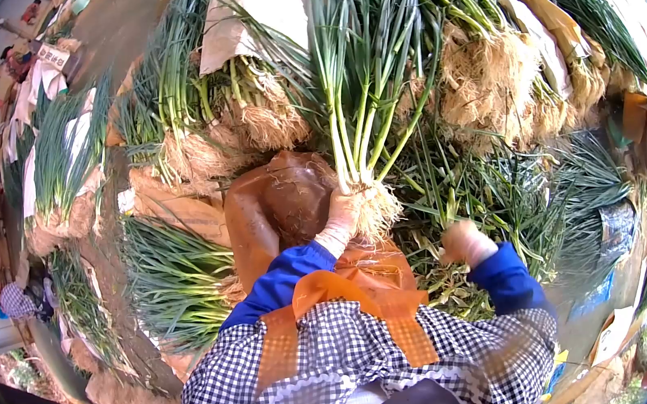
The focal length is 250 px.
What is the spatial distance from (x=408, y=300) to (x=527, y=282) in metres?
0.242

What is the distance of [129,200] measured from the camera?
101.9 centimetres

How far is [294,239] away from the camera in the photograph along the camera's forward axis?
55.2 cm

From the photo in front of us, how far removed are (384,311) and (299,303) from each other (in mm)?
117

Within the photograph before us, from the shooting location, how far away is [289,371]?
0.716ft

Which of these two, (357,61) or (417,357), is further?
(357,61)

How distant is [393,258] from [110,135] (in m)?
1.606

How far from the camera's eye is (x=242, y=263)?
564 millimetres

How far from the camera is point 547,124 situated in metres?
0.657

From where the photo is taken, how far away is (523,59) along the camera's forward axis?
36.8 centimetres

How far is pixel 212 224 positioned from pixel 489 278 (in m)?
0.906

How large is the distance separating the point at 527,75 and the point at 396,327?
65.0cm

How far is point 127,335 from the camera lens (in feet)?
3.407

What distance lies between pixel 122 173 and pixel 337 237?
4.456 ft

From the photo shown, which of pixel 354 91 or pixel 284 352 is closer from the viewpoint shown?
pixel 284 352

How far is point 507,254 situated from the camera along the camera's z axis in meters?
0.348

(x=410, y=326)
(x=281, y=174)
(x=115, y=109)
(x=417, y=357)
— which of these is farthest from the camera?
(x=115, y=109)

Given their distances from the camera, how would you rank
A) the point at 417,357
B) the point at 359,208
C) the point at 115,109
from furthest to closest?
the point at 115,109 → the point at 359,208 → the point at 417,357

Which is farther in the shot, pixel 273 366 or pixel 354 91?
pixel 354 91

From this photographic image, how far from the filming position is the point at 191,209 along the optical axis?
906 mm

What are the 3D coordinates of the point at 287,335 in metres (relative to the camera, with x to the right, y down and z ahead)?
(-0.042, 0.159, 0.265)

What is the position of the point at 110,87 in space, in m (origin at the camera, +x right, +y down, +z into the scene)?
(-1.467, -0.760, 1.089)

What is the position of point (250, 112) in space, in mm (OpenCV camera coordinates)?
(-151, -184, 473)
